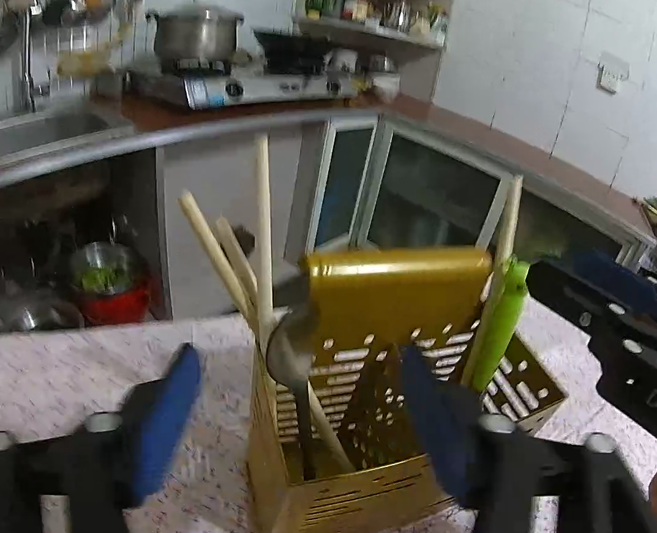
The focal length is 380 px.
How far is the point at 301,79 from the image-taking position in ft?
3.532

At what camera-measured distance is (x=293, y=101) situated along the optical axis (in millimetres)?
1098

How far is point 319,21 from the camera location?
1457 millimetres

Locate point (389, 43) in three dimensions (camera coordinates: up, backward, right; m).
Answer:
(1.170, -1.737, 0.345)

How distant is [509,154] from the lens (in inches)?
46.91

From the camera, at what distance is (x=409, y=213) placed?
4.895 feet

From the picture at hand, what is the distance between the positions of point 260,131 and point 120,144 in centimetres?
45.6

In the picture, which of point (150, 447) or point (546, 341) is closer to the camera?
point (150, 447)

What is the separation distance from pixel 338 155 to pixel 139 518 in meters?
1.258

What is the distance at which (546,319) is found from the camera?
43.0 cm

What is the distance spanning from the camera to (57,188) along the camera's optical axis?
653 millimetres

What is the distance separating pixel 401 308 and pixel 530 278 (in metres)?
0.066

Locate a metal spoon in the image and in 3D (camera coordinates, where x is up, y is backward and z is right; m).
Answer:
(293, 355), at (-0.037, -0.155, -0.014)

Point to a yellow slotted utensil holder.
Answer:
(346,453)

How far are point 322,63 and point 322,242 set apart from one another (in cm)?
70.0

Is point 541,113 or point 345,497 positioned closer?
point 345,497

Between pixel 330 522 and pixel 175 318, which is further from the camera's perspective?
pixel 175 318

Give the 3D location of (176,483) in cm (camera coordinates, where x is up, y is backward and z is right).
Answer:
(-14.6, -20.7, -9.7)

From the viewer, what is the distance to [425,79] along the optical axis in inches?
67.69
